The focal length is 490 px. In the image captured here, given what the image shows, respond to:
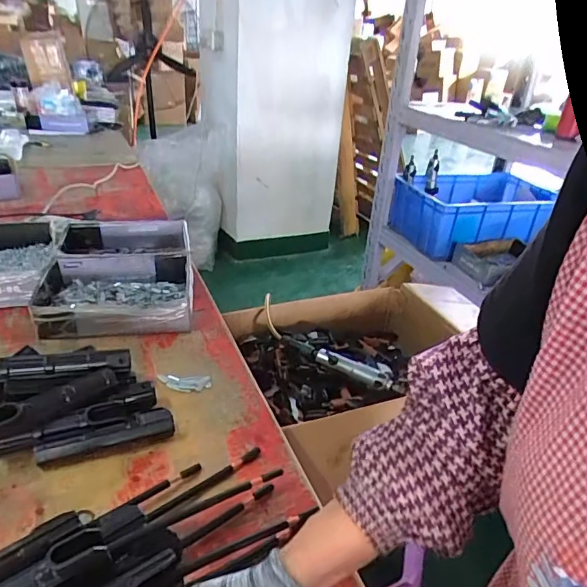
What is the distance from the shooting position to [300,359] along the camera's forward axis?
978mm

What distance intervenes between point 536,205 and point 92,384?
5.221 feet

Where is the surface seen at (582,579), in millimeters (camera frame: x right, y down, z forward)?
(130, 128, 218)

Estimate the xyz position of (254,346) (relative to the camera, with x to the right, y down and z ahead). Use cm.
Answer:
(-8.4, 11.3, 104.4)

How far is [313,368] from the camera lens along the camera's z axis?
0.98 m

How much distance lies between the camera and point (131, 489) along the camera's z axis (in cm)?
54.1

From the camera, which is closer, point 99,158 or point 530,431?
point 530,431

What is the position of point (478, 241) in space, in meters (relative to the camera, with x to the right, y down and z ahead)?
(0.641, -0.181, 1.686)

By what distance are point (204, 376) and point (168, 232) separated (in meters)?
0.49

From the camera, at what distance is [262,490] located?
542 mm

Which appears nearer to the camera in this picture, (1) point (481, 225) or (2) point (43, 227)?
(2) point (43, 227)

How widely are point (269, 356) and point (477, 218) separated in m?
0.98

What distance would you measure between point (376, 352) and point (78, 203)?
37.85 inches

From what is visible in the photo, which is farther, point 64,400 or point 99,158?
point 99,158

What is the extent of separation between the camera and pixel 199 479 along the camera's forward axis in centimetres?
55.9

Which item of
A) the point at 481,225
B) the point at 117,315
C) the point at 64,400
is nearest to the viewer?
the point at 64,400

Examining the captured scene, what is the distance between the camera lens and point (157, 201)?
62.26 inches

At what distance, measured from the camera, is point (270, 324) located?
1086 mm

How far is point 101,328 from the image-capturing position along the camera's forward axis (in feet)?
2.58

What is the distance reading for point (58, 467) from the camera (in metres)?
0.56

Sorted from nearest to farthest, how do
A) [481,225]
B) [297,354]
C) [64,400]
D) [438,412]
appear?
[438,412] → [64,400] → [297,354] → [481,225]

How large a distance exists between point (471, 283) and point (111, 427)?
1230 millimetres

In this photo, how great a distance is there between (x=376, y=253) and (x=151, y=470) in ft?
5.06
